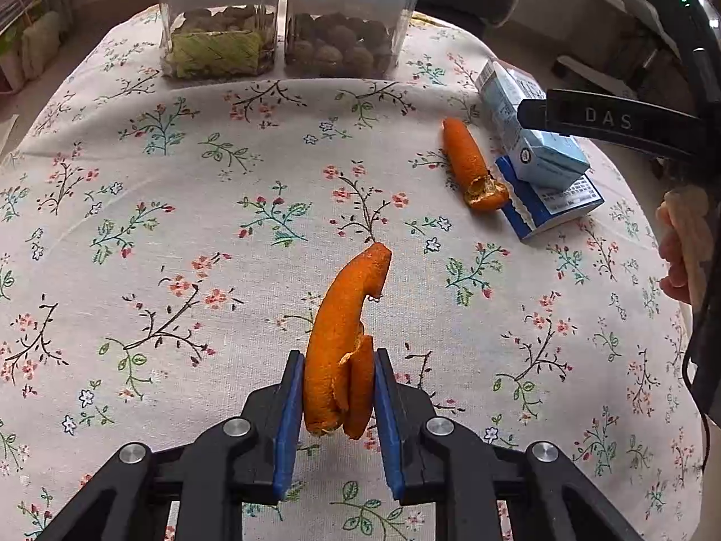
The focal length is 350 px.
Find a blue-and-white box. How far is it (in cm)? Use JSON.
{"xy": [547, 159], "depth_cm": 18.3}
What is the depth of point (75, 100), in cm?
20.7
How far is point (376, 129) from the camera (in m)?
0.228
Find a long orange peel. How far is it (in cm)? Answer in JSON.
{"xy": [337, 393], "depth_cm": 10.1}
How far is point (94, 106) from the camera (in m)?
0.197
